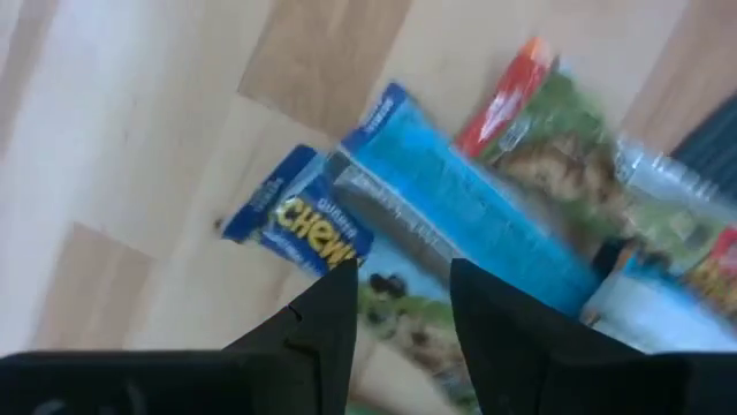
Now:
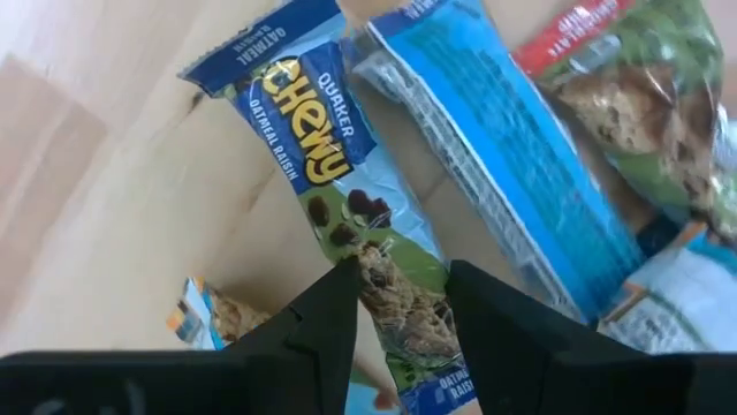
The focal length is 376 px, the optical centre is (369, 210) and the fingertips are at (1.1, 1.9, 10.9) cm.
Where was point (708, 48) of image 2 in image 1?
[594, 120]
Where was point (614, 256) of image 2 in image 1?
[572, 287]
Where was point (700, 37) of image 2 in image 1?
[587, 112]
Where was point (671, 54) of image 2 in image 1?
[569, 127]
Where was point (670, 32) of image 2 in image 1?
[565, 111]
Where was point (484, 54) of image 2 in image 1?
[429, 152]
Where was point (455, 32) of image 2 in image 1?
[404, 139]
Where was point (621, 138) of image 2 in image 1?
[552, 193]
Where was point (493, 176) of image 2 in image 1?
[457, 245]
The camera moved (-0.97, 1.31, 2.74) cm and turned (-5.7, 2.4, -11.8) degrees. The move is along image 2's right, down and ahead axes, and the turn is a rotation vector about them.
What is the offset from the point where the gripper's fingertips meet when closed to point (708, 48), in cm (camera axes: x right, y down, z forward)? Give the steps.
Match in image 1: (594, 120)
Lens distortion: small
With the camera's turn undone = (594, 120) rotated by (5.7, -2.4, 11.8) degrees = (595, 129)
Disparity in x = 595 − 708 = -113 px
Pixels from centre = 595 − 369 = 226 px
Depth = (focal length × move right − pixels from centre × move ahead) / disparity = (376 × (-0.97) − 226 × 2.74) / (-113) = (-364.72 − 619.24) / (-113) = -983.96 / (-113) = 8.7 cm
Right of the camera ≈ 8.0 cm
Down from the camera ≈ -3.8 cm
Offset = (right, down, depth) − fingertips = (8.0, -3.8, 8.7) − (1.1, 1.9, 10.9) = (6.9, -5.7, -2.2) cm
Between the fingers? no
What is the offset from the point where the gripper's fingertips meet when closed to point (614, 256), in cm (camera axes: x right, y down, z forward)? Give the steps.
Match in image 1: (572, 287)
Lens distortion: small
With the camera's turn undone = (572, 287) rotated by (5.7, -2.4, 11.8) degrees = (533, 284)
Disparity in x = 533 − 614 = -81 px
Pixels from centre = 533 − 369 = 164 px
Depth = (focal length × move right − pixels from centre × move ahead) / disparity = (376 × (-0.97) − 164 × 2.74) / (-81) = (-364.72 − 449.36) / (-81) = -814.08 / (-81) = 10.1 cm
Right of the camera = (x − centre x) × depth / focal length = (614 − 369) × 10.1 / 376 = 6.6 cm
Down from the camera = (y − centre y) × depth / focal length = (256 − 210) × 10.1 / 376 = 1.2 cm
Offset = (right, down, depth) − fingertips = (6.6, 1.2, 10.1) − (1.1, 1.9, 10.9) = (5.5, -0.7, -0.8) cm
Between the fingers? no
